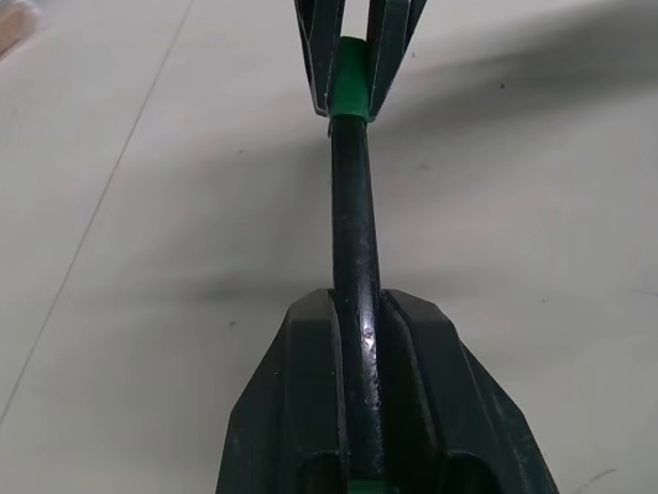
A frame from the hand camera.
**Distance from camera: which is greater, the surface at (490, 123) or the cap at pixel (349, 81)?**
the surface at (490, 123)

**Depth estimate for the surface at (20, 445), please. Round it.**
20 cm

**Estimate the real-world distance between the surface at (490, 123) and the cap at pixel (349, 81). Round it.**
14 cm

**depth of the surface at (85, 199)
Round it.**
30 cm

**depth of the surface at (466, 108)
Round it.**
25 cm

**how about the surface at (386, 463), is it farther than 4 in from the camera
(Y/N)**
N

